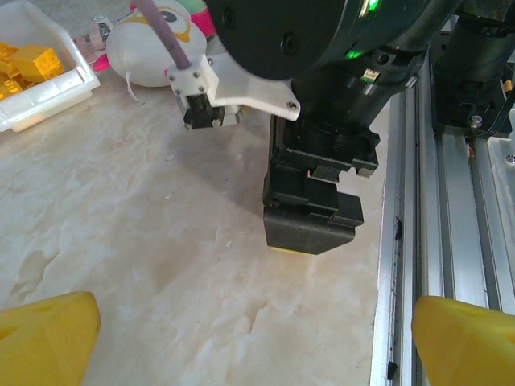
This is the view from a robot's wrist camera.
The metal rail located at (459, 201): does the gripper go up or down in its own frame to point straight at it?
Down
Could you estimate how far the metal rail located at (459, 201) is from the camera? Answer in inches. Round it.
About 11 inches
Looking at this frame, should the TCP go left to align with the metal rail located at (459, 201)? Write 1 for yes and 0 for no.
0
